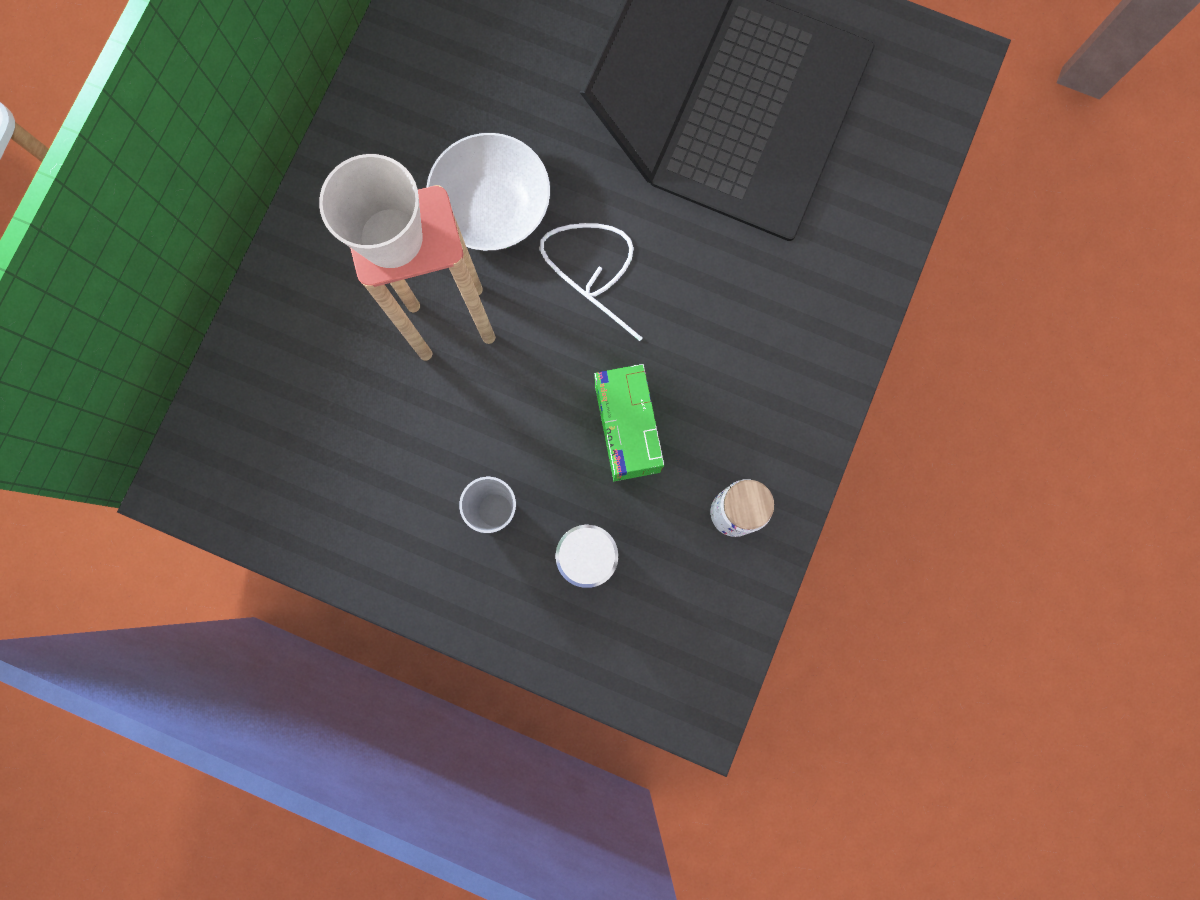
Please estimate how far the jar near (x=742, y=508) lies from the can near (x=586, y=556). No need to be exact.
0.2m

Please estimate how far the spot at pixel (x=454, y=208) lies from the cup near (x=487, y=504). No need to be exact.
0.4m

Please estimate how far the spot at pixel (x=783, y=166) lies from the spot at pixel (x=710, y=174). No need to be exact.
0.1m

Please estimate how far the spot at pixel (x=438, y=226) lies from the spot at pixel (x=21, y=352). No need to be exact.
0.5m

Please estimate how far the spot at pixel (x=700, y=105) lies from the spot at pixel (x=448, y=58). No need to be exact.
0.4m

